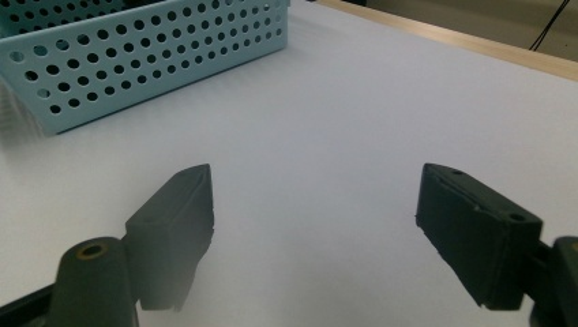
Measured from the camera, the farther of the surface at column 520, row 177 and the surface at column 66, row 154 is the surface at column 66, row 154.
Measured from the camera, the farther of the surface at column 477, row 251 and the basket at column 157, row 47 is the basket at column 157, row 47.
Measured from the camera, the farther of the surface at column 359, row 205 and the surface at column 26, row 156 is the surface at column 26, row 156.
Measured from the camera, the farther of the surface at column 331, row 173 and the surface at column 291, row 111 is the surface at column 291, row 111.
